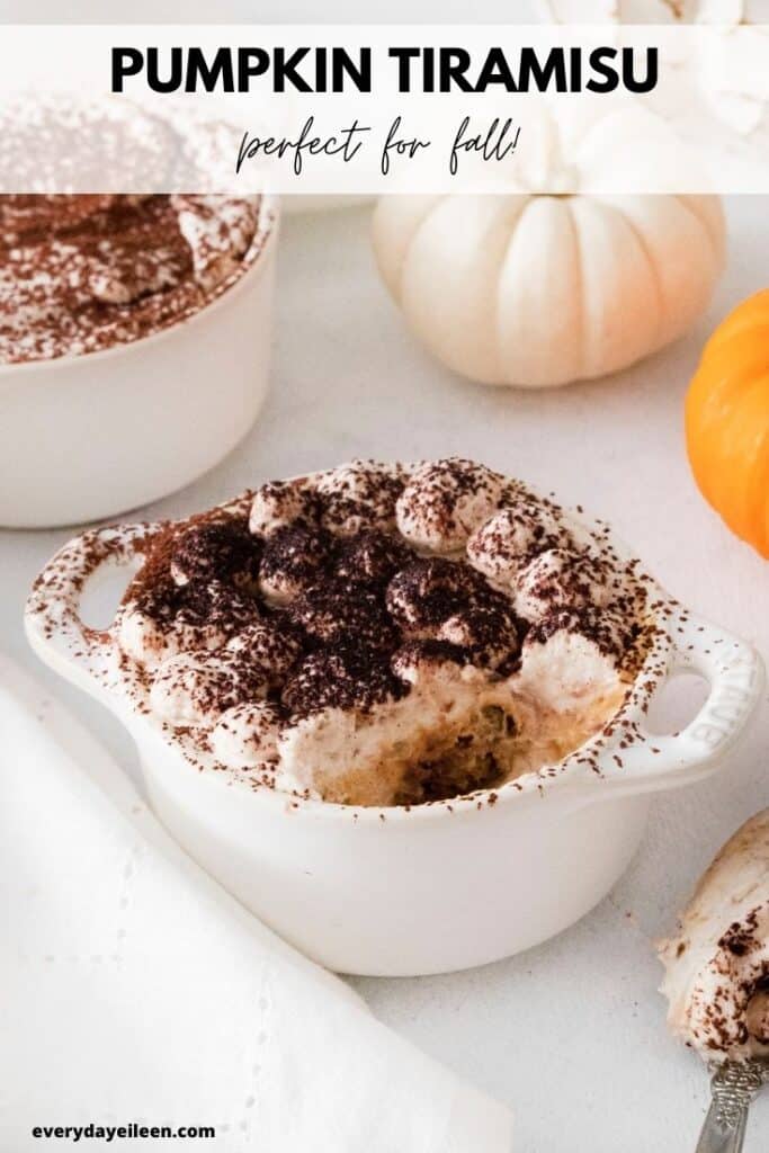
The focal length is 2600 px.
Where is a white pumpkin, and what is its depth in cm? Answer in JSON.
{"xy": [546, 277], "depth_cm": 60.3}
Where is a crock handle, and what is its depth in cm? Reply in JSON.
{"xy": [65, 602], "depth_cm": 50.9}
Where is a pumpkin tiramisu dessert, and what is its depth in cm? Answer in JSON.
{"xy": [383, 634], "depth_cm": 49.0}
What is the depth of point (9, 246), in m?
0.59
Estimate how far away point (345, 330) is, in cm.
66.1
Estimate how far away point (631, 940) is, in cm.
49.9
